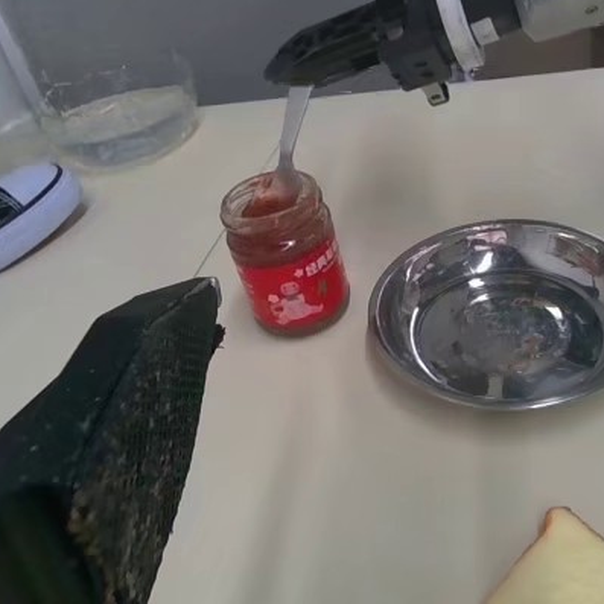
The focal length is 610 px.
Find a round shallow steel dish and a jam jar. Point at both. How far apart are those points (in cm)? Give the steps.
Round shallow steel dish: pixel (508, 315), depth ≈ 31.7 cm
Jam jar: pixel (282, 242), depth ≈ 30.1 cm
Offset in the image plane ≈ 12.2 cm
Depth offset = 31.7 - 30.1 = 1.6 cm
Total distance = √(offset in the image plane² + depth offset²) = √(12.2² + 1.6²) = 12.3 cm
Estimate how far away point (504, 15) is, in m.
0.27
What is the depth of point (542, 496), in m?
0.23
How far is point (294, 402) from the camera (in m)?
0.30
